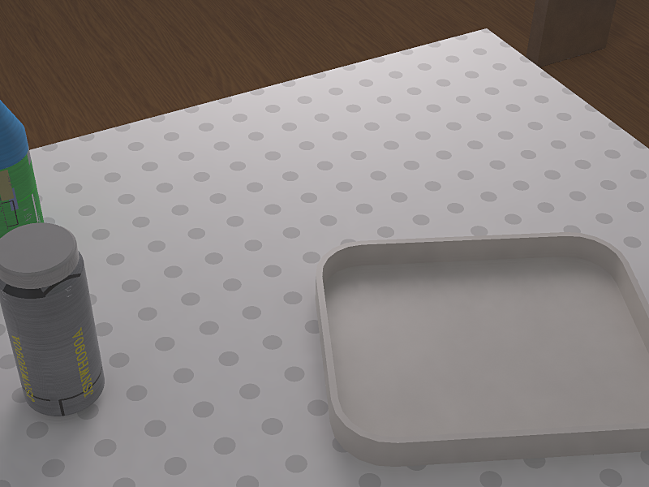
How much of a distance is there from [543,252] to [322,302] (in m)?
0.223

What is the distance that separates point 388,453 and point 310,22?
2.008 meters

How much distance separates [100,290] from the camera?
888 millimetres

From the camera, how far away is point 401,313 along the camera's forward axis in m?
0.870

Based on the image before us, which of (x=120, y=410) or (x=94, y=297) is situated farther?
(x=94, y=297)

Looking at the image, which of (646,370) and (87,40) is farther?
(87,40)

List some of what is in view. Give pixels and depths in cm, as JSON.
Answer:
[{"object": "jar", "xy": [49, 319], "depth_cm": 70.8}]

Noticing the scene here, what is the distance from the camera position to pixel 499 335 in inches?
33.55

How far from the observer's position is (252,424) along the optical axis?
0.778 m

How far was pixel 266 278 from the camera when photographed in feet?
2.968

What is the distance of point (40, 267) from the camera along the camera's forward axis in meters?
0.687

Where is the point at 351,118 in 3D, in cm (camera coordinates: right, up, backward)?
(3.0, 13.6, -110.4)

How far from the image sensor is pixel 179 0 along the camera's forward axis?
2.688 meters

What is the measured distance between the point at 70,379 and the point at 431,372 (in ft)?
0.933

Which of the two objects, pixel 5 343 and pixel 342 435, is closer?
pixel 342 435

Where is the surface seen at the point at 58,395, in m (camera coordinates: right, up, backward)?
(-0.199, -0.114, -0.758)

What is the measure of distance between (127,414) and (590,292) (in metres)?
0.414

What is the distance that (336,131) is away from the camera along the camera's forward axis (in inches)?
42.75
